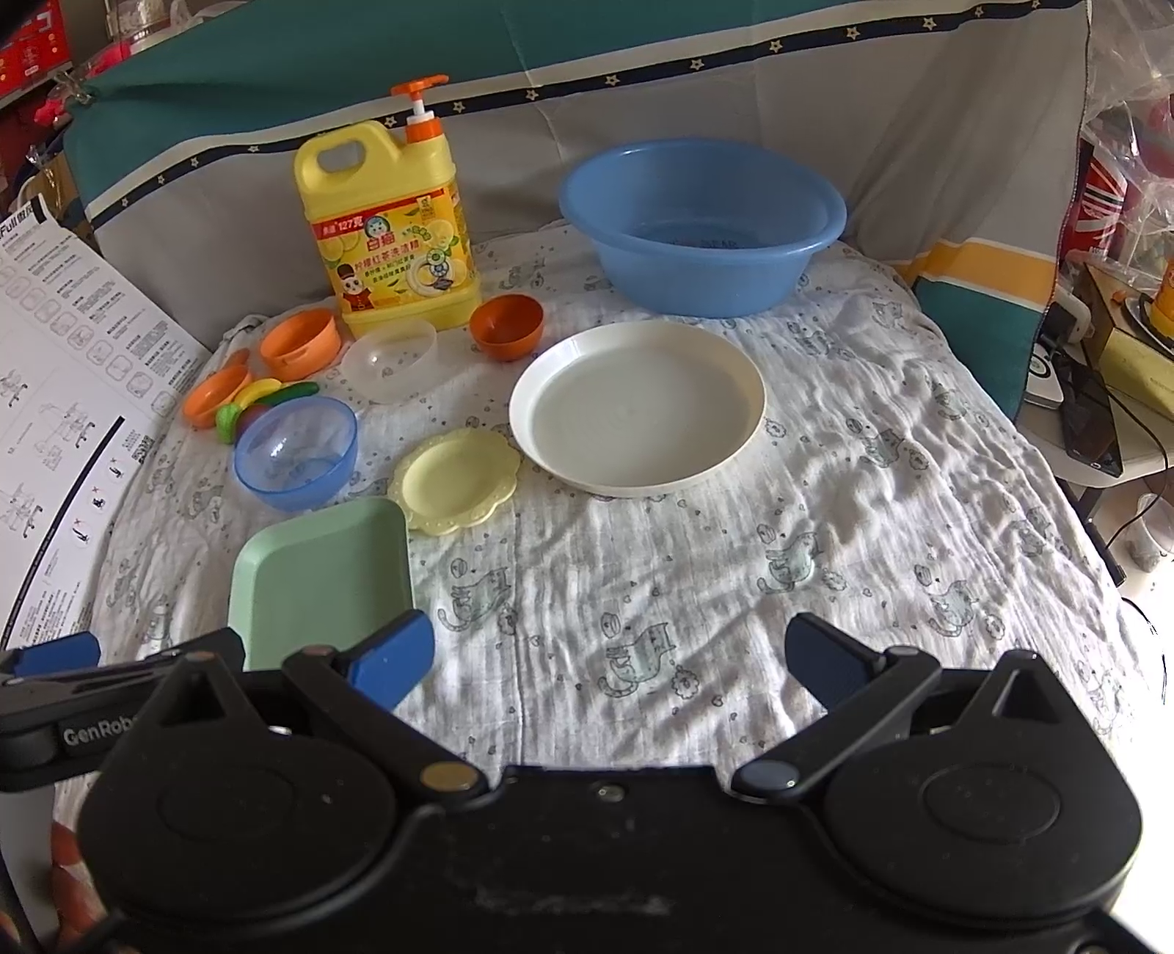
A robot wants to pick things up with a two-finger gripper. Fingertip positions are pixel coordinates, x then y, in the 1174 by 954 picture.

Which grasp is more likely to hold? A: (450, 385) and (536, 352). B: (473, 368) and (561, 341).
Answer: B

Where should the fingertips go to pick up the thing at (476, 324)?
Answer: [[465, 354], [559, 329]]

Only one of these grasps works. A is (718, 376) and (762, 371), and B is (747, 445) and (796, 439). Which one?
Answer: A

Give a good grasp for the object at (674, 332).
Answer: [[705, 377], [779, 376]]

